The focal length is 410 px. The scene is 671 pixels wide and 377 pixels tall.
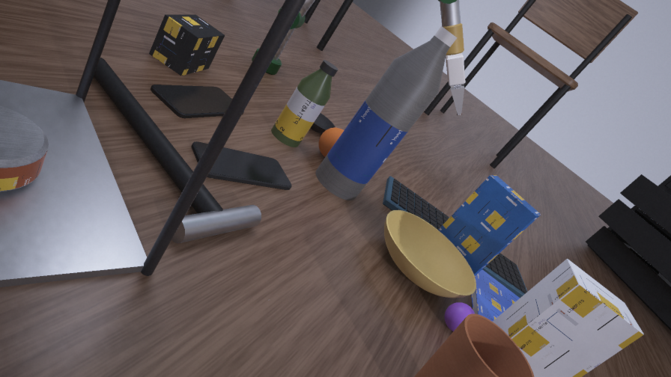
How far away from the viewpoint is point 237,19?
4.081ft

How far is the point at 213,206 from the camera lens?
0.453 metres

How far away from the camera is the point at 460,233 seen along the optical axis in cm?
71.9

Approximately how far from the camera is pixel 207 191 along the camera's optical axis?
465 mm

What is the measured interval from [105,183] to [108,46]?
1.144 feet

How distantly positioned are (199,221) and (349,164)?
1.028ft

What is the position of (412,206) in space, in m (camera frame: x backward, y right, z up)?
(-0.824, 0.155, -0.037)

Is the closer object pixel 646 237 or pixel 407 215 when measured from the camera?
pixel 407 215

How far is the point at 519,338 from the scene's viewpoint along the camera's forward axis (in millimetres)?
516

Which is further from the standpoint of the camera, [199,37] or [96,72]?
[199,37]

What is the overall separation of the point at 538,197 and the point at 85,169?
189.9 cm

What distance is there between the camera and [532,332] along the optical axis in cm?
50.9

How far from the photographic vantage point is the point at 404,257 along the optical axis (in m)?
0.580

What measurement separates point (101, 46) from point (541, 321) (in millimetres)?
613

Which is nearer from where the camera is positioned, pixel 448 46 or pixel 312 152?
pixel 448 46

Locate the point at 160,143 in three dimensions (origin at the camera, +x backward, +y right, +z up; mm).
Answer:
(-489, -209, 54)

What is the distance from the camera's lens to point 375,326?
495 millimetres
